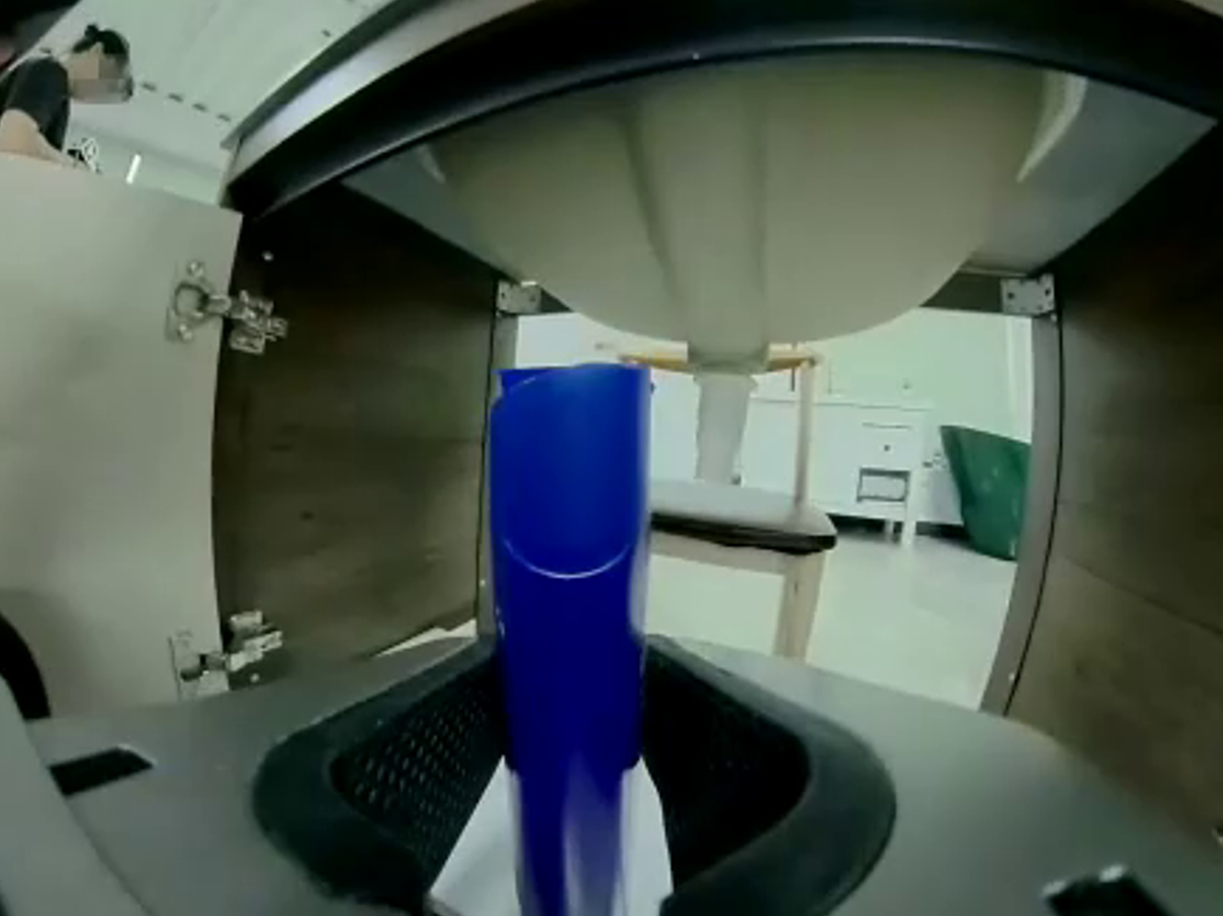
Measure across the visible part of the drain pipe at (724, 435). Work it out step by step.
Actual size ≈ 8.8 cm
Edge pixels: (724, 370), (724, 480)
Apparent size = 480 - 370 = 110 px
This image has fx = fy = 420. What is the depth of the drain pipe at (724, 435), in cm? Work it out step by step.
Depth = focal length · actual size / apparent size = 420 · 8.8 / 110 = 33.6 cm
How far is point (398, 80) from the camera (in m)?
0.166
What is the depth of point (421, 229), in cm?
46.5
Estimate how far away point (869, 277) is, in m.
0.246
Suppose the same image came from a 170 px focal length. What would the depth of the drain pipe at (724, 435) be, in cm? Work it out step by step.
Depth = focal length · actual size / apparent size = 170 · 8.8 / 110 = 13.6 cm
